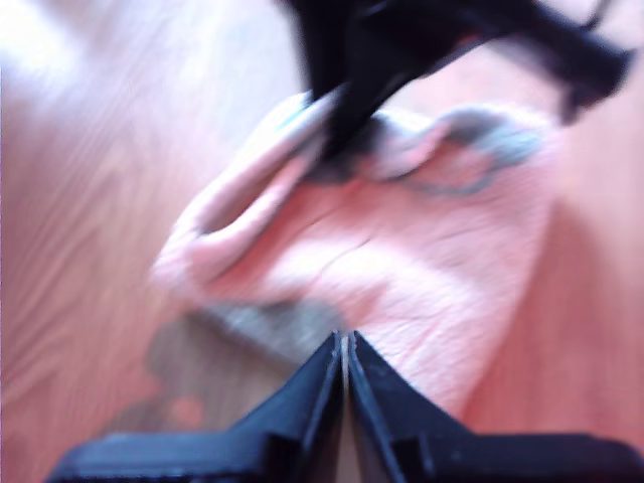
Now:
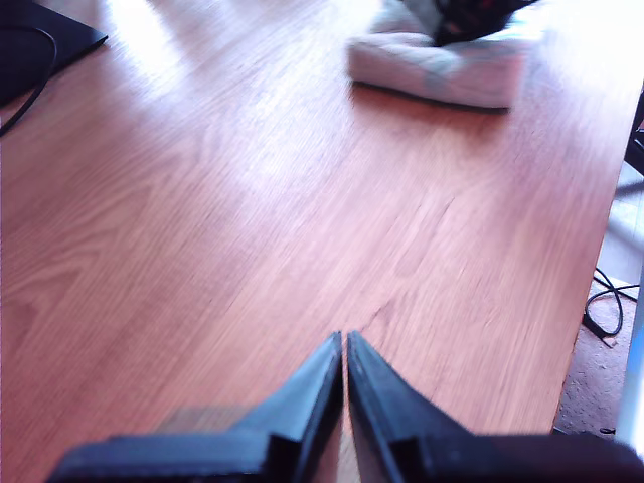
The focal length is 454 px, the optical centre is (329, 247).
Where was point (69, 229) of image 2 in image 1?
[22, 317]
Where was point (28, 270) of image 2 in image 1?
out of view
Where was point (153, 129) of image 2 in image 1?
[67, 146]
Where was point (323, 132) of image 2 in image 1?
[279, 82]
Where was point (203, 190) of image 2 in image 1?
[164, 210]
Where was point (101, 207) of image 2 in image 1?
[47, 274]
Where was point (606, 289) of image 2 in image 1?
hidden
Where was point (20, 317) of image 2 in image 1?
[13, 449]
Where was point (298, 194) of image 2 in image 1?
hidden
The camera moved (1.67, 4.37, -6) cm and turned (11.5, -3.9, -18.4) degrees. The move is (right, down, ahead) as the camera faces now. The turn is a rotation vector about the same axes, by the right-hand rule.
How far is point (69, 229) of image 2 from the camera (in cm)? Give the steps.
Same point in image 1: (22, 317)
Lens distortion: small
With the camera's turn undone = (22, 317) rotated by (-11.5, 3.9, 18.4) degrees = (36, 311)
Shift in y = 311 - 229 = 82 px
Pixels from centre = 311 - 247 = 64 px
Depth = (focal length * move down - pixels from centre * move ahead) / shift = (454 * 4.37 - 64 * (-6)) / 82 = (1983.98 - (-384)) / 82 = 2367.98 / 82 = 28.9 cm
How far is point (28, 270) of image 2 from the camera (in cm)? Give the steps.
Same point in image 1: out of view, so can't triangulate
Depth by eye ≈ 27.4 cm
